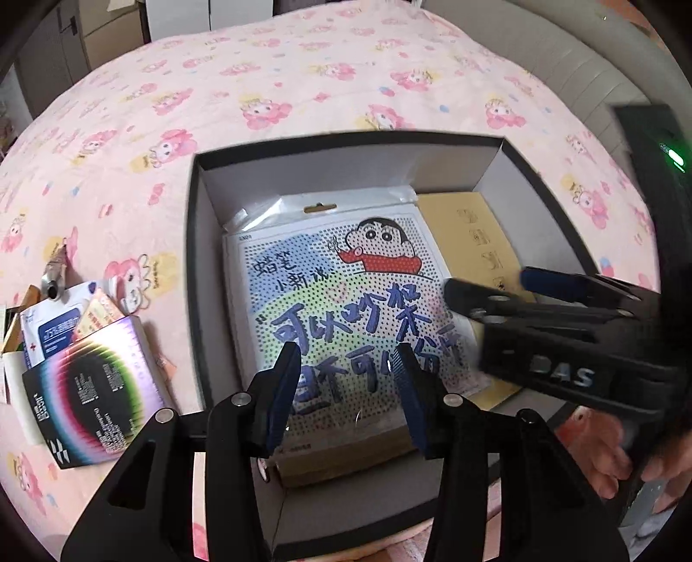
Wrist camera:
[INFO] point column 376, row 132 depth value: 18.0 centimetres
[INFO] point column 447, row 314 to point column 190, row 158 straight line: 32.8 centimetres
[INFO] more distant of point column 447, row 314 / point column 383, row 215: Point column 383, row 215
[INFO] measured depth of point column 190, row 158: 26.1 centimetres
[INFO] camera range to point column 196, row 465: 14.7 centimetres
[INFO] more distant of point column 479, row 235 / point column 165, row 413: Point column 479, row 235
[INFO] dist point column 479, row 235 to point column 383, row 215: 11.6 centimetres
